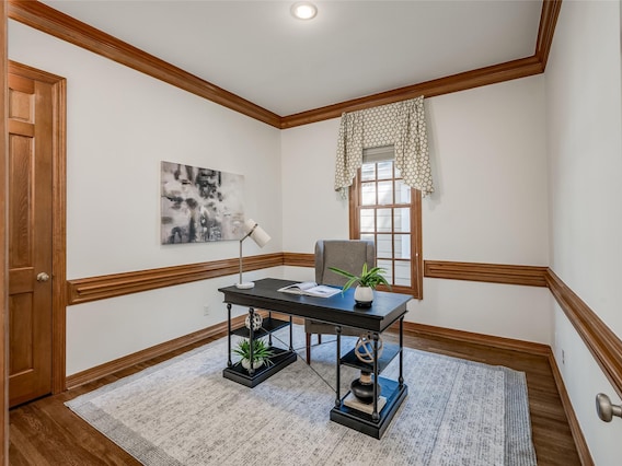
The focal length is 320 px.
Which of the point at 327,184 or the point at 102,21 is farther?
the point at 327,184

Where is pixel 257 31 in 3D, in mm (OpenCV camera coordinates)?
(-420, -1619, 2571)

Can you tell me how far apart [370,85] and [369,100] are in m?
0.28

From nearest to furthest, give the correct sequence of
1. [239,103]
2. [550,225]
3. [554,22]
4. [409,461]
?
[409,461]
[554,22]
[550,225]
[239,103]

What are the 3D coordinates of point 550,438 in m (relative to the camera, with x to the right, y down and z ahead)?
(1.38, 1.18, 1.77)

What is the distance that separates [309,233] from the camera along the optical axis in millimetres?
4432

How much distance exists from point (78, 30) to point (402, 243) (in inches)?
139

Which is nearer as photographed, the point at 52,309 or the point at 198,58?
the point at 52,309

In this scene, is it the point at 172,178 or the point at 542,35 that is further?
the point at 172,178

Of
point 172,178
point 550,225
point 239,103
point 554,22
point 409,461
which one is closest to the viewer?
point 409,461

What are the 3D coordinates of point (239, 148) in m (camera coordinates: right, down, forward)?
(-0.87, -1.05, 3.97)

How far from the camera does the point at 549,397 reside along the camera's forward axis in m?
2.16

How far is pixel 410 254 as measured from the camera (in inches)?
144

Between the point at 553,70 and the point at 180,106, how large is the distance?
131 inches

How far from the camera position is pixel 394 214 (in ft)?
12.5

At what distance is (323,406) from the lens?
2155mm

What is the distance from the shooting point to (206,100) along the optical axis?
3.57m

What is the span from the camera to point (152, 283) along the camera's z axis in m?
3.05

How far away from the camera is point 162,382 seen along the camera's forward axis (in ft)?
8.38

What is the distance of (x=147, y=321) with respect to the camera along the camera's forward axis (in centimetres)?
302

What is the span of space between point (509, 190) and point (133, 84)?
144 inches

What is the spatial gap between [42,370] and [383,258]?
325 centimetres

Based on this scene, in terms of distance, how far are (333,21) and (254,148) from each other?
6.76ft
